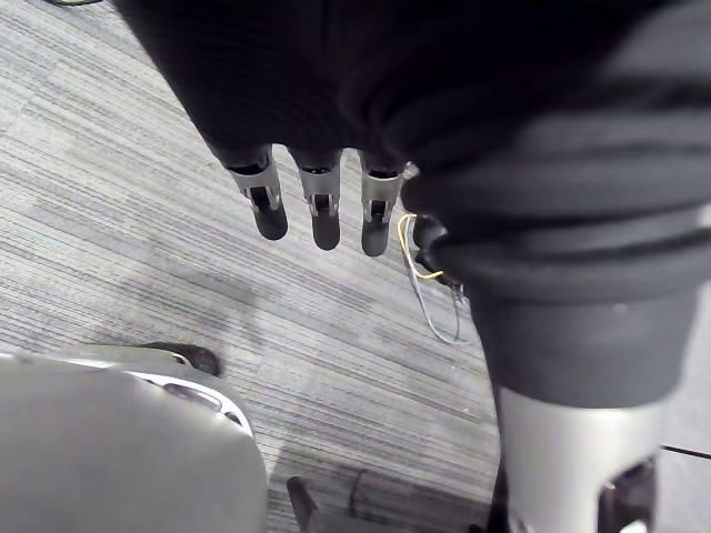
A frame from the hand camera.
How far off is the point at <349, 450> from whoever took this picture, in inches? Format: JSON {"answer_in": 23.7}
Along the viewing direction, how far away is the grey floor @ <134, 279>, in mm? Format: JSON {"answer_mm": 520}
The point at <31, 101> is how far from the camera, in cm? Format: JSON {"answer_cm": 50.5}
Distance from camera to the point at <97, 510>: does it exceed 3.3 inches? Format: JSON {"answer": true}
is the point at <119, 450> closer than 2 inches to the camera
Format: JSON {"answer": false}
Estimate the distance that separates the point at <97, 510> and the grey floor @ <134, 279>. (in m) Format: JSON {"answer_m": 0.484}
